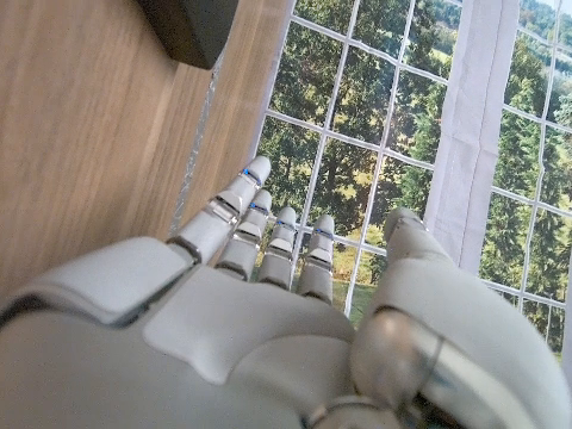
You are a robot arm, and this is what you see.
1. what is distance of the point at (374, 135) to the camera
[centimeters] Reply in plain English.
The depth of the point at (374, 135) is 56.9 cm.
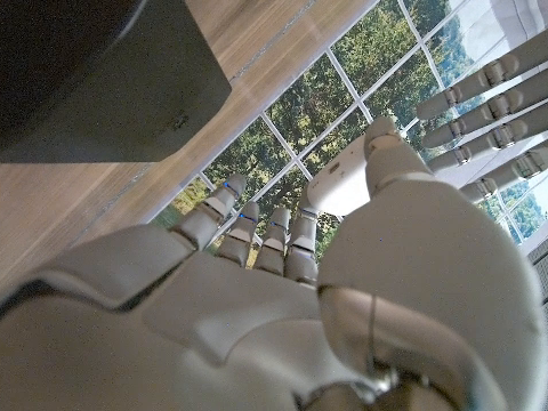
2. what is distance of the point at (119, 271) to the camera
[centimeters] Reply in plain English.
The depth of the point at (119, 271) is 6.3 cm.
